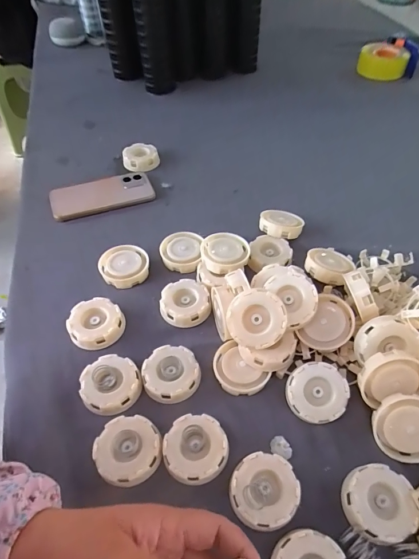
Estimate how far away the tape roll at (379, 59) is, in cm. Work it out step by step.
Edges: (357, 61), (408, 61)
True size ≈ 14.1 cm
Apparent size = 408 − 357 = 51 px
Focal length ≈ 340 px
Depth = focal length × true size / apparent size = 340 × 14.1 / 51 = 94.0 cm
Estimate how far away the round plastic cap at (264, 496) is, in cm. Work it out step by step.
Edges: (261, 451), (261, 531)
True size ≈ 7.8 cm
Apparent size = 531 − 451 = 80 px
Depth = focal length × true size / apparent size = 340 × 7.8 / 80 = 33.1 cm
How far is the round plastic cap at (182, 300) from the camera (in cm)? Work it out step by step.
Edges: (159, 303), (211, 303)
True size ≈ 6.9 cm
Apparent size = 211 − 159 = 52 px
Depth = focal length × true size / apparent size = 340 × 6.9 / 52 = 45.1 cm
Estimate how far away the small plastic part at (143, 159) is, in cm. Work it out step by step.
Edges: (122, 157), (159, 157)
True size ≈ 7.1 cm
Apparent size = 159 − 122 = 37 px
Depth = focal length × true size / apparent size = 340 × 7.1 / 37 = 65.2 cm
